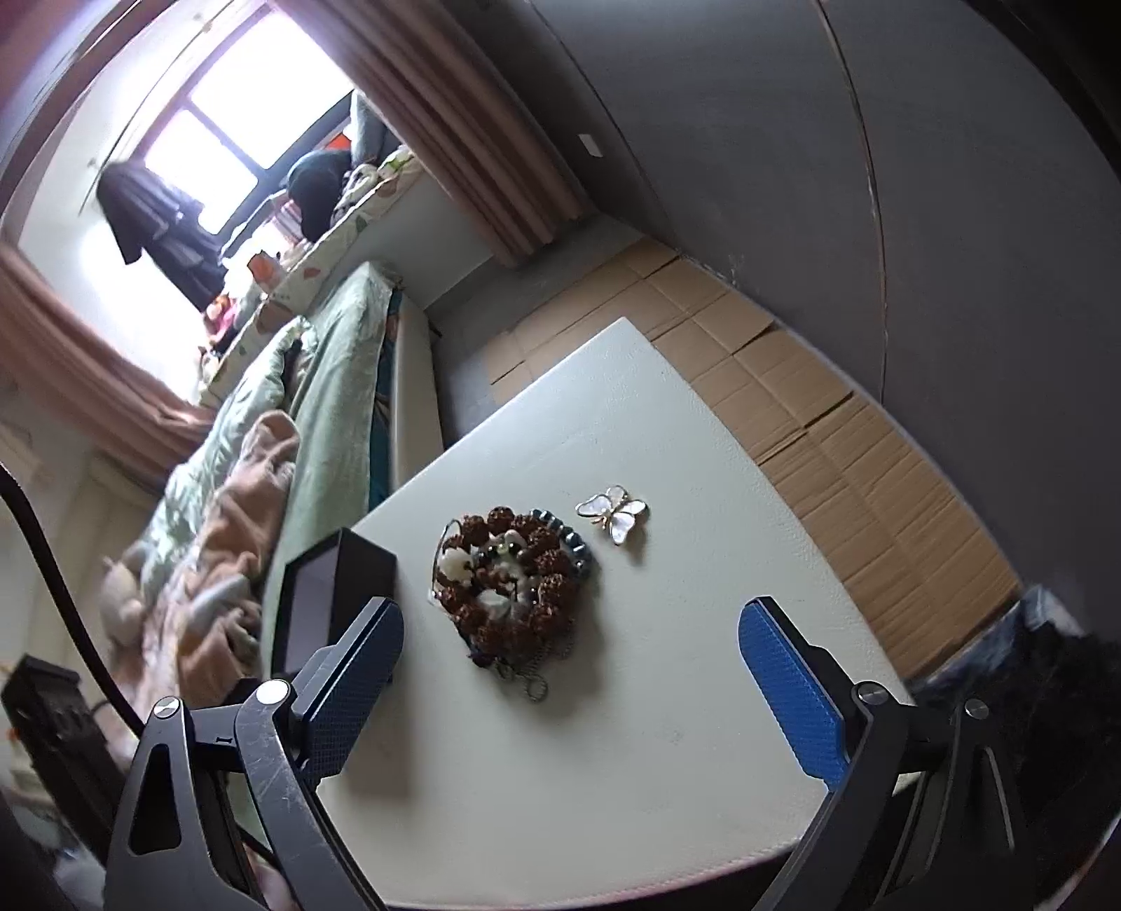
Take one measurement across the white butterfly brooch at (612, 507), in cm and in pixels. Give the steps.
Real size ~ 2.5 cm
Edges: (600, 524), (626, 491)
Size in pixels = sqrt((626 - 600)**2 + (524 - 491)**2) = 42 px
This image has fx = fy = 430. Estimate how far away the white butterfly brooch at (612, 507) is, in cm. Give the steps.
Depth = focal length * real size / size in pixels = 430 * 2.5 / 42 = 25.6 cm
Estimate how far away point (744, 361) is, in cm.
79.3
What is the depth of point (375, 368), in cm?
91.9
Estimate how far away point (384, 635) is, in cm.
10.1
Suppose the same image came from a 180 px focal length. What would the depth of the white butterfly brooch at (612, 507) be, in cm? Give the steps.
Depth = focal length * real size / size in pixels = 180 * 2.5 / 42 = 10.7 cm
